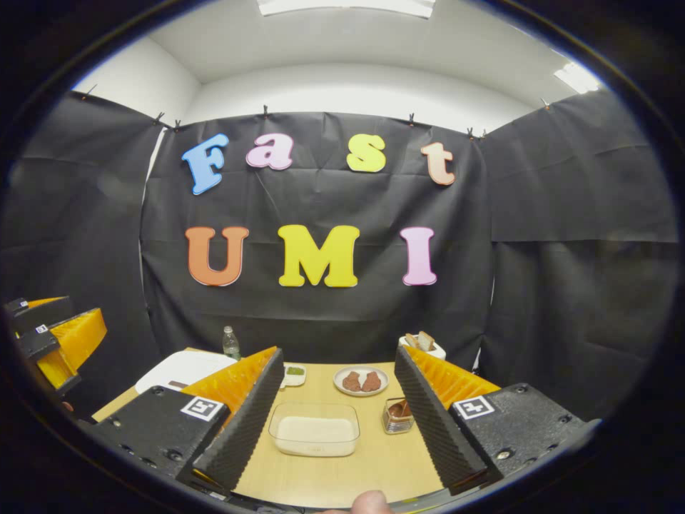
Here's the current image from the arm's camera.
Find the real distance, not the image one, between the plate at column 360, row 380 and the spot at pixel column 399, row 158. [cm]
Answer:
My estimate is 118.6cm.
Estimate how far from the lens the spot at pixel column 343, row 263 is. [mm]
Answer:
It's roughly 1035mm from the lens.
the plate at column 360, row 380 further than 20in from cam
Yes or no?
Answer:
yes
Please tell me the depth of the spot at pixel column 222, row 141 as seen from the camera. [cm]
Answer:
88.6cm.
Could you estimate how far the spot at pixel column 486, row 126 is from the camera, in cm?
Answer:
That's 118.1cm.
